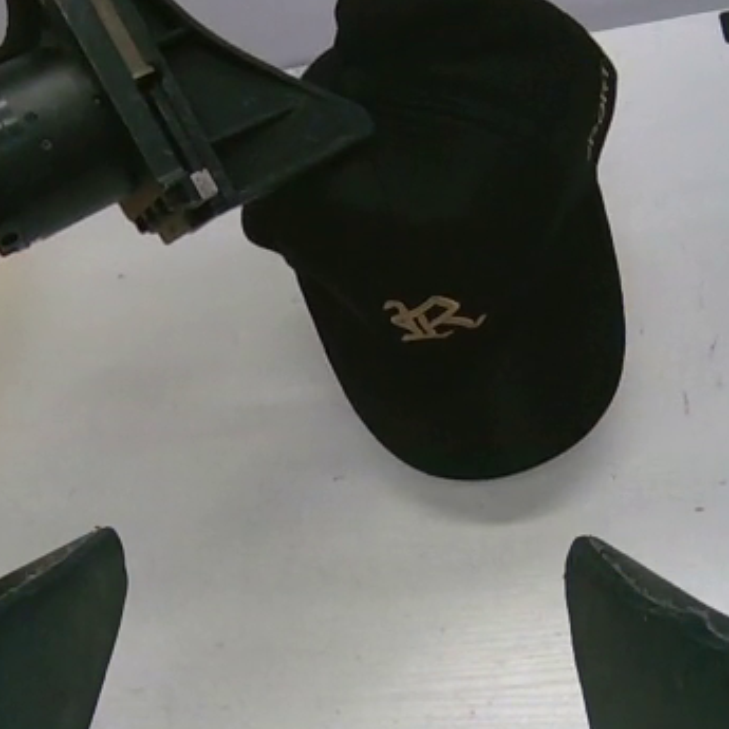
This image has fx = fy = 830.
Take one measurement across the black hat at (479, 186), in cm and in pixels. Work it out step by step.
Actual span ≈ 23.2 cm
Edge pixels: (374, 431), (556, 8)
Span in the image = √((556 − 374)² + (431 − 8)²) = 460 px
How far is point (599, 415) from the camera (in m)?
0.489
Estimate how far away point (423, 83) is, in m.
0.346
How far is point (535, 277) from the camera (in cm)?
38.9
